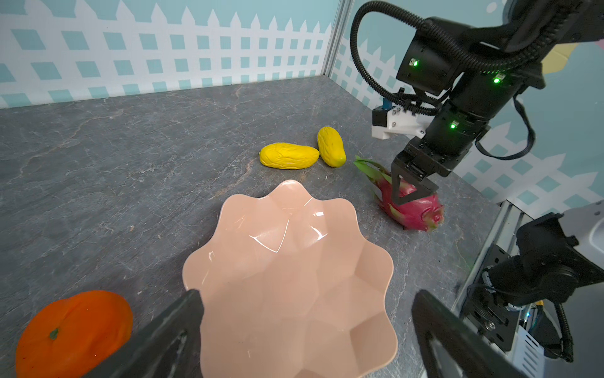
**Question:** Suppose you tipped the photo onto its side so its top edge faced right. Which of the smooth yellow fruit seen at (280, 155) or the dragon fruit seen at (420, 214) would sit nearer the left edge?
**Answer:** the dragon fruit

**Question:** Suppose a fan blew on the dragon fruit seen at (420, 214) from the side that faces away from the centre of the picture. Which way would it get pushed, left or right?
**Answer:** left

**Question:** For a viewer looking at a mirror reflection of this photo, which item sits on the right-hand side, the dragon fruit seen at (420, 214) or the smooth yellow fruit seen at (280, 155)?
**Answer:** the smooth yellow fruit

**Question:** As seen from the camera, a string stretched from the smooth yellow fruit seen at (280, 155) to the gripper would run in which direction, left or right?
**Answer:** right

